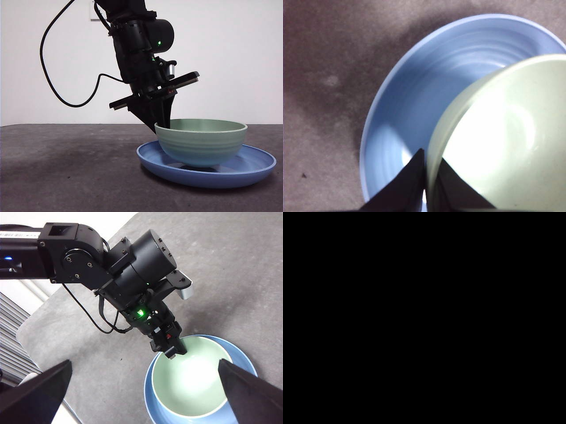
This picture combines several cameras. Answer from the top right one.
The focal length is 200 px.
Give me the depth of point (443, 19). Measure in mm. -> 158 millimeters
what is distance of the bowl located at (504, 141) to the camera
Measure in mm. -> 169 millimeters
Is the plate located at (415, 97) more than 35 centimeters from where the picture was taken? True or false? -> false
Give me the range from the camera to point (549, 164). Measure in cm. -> 16.1 centimeters
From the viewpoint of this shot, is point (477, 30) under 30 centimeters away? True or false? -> true
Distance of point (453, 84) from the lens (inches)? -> 6.3 inches
